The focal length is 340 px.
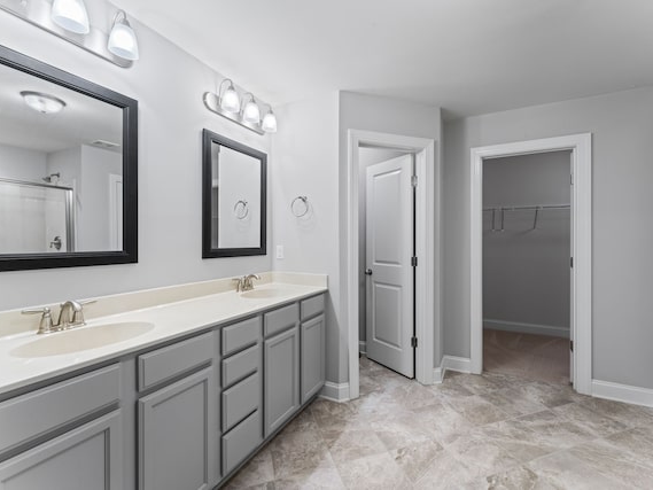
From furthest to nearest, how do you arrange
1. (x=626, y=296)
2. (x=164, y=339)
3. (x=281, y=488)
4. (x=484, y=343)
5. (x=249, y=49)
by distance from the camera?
(x=484, y=343) > (x=626, y=296) > (x=249, y=49) > (x=281, y=488) > (x=164, y=339)

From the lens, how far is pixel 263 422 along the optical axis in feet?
6.21

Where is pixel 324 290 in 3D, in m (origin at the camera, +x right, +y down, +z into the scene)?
(-0.01, 0.35, 2.55)

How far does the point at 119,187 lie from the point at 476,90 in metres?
2.47

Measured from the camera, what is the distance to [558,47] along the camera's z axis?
6.32 ft

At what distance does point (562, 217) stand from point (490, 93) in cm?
239

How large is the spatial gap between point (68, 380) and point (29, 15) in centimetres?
142

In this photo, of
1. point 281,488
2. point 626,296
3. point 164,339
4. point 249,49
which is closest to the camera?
point 164,339

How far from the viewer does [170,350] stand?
1360mm

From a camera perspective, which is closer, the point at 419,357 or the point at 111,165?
the point at 111,165

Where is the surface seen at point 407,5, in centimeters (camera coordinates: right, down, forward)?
(40, -116, 161)

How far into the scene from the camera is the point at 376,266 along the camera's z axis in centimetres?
328

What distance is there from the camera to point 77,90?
155 centimetres

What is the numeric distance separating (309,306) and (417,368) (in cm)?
125

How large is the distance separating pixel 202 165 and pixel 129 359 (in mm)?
1336

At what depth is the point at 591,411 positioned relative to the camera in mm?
2332

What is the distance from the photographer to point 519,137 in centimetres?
284

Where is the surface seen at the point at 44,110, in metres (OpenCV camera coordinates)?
(-1.17, -0.56, 1.45)

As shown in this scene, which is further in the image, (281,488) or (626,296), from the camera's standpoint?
(626,296)

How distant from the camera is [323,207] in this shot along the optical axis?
2.63 meters

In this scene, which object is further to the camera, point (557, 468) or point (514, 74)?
point (514, 74)

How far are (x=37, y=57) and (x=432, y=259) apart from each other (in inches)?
104

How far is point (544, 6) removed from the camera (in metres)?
1.59
